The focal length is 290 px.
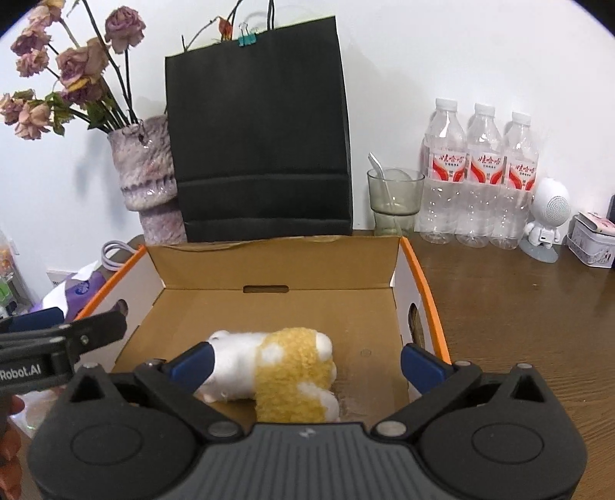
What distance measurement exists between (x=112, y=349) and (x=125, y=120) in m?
0.352

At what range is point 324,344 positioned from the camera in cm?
20.5

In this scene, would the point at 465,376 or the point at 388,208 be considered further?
the point at 388,208

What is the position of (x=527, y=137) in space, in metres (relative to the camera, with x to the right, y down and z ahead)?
(0.329, -0.211, 0.299)

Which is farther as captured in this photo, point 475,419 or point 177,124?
point 177,124

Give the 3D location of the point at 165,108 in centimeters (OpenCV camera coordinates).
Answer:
(-27.3, -31.8, 42.1)

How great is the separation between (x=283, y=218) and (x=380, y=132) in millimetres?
206

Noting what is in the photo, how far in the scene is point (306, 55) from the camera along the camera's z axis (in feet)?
0.843

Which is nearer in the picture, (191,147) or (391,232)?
(191,147)

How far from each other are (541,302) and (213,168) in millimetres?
485

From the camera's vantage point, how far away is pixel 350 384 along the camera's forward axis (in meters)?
0.238

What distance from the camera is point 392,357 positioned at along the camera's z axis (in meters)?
0.255

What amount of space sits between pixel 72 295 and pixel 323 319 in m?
0.295

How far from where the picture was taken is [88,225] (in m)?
0.633

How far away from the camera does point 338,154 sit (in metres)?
0.316

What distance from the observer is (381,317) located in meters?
0.301

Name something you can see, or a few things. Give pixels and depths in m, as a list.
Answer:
- plush toy (292,375): 0.184 m
- cardboard box (400,265): 0.297 m
- bench (519,307): 0.286 m

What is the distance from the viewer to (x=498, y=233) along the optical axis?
0.397m
